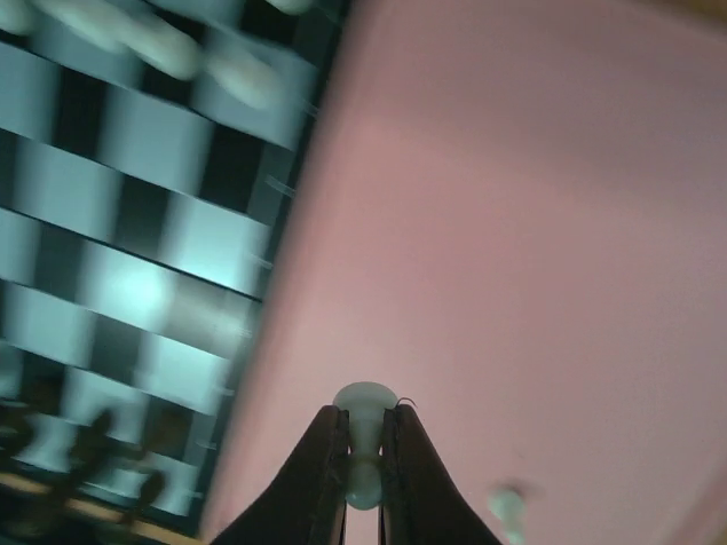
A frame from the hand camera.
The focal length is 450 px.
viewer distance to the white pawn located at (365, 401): 10.1 centimeters
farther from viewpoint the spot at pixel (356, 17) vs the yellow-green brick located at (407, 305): Not in the image
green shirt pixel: Not found
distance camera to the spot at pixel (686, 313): 18.5 centimeters
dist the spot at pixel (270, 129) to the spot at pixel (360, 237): 5.5 centimeters
